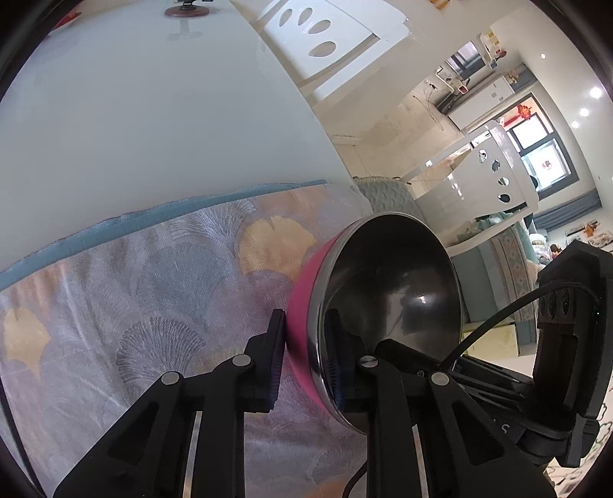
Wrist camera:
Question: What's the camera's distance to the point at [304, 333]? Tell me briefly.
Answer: About 8.7 cm.

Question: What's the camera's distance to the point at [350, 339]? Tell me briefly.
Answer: About 9.0 cm.

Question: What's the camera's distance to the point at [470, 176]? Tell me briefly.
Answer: About 64.8 cm.

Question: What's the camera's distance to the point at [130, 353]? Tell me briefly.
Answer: About 9.3 cm.

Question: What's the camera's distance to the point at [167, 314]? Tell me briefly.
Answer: About 11.0 cm.

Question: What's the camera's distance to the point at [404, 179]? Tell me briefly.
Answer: About 82.0 cm.

